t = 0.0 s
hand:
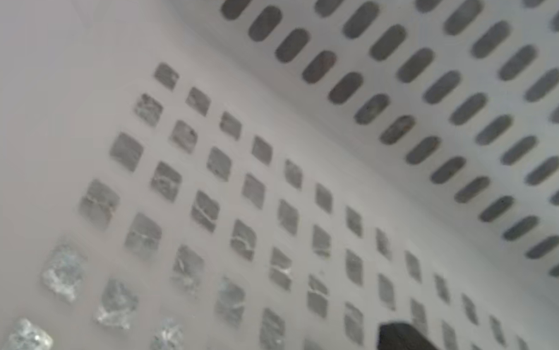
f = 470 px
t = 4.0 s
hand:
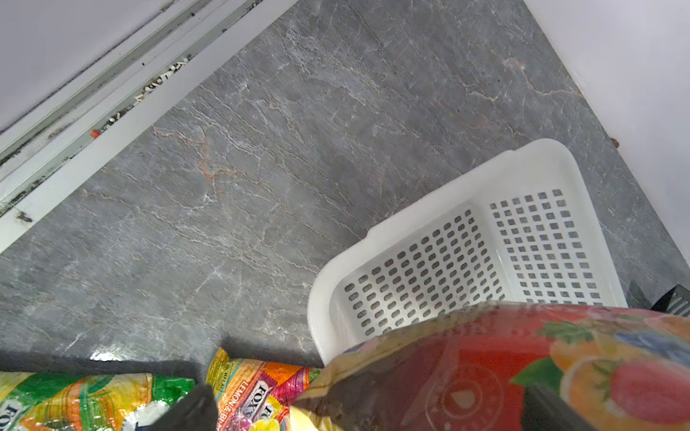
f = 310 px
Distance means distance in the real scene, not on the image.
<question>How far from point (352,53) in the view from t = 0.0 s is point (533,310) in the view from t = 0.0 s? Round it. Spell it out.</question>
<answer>Twelve centimetres.</answer>
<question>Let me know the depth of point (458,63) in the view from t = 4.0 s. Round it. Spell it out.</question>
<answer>Thirty-seven centimetres.</answer>
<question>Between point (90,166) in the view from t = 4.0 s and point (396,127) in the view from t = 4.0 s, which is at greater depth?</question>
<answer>Point (396,127) in the view from t = 4.0 s.</answer>
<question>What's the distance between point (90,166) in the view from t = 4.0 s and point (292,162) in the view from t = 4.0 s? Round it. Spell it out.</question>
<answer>Sixteen centimetres.</answer>
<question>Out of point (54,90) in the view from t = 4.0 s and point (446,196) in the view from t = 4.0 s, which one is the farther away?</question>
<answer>Point (54,90) in the view from t = 4.0 s.</answer>
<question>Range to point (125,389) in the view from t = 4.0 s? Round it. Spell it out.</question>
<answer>Twenty-five centimetres.</answer>
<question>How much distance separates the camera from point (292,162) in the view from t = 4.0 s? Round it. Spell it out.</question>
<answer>Thirty-one centimetres.</answer>
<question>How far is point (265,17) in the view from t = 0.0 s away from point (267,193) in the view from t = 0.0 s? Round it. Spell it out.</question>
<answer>Five centimetres.</answer>
